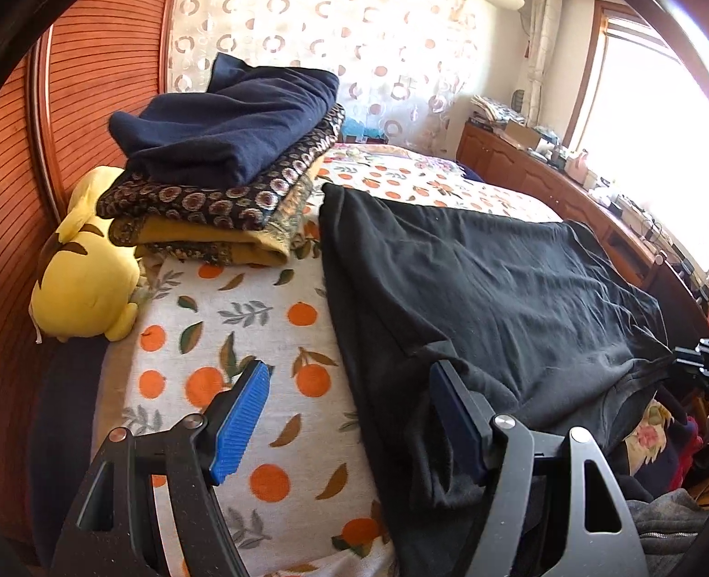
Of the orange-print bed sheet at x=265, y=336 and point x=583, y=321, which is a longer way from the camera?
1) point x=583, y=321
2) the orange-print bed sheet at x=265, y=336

1) point x=583, y=321

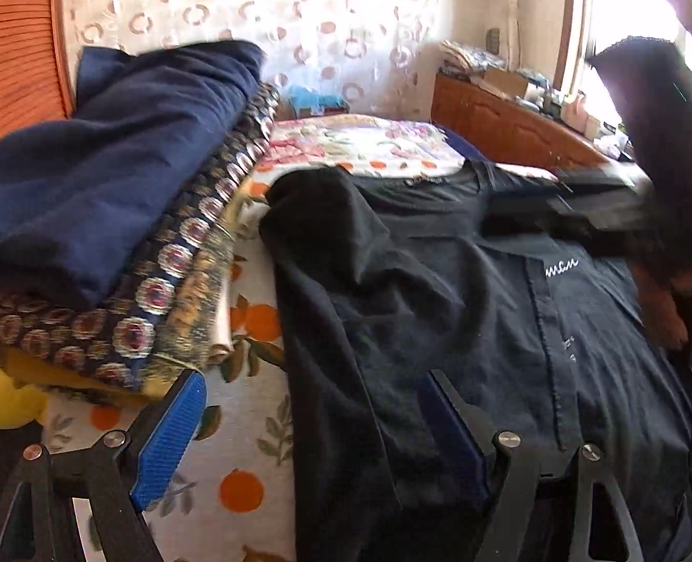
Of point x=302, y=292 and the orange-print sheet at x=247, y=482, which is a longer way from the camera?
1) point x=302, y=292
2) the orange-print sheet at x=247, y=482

1) point x=302, y=292

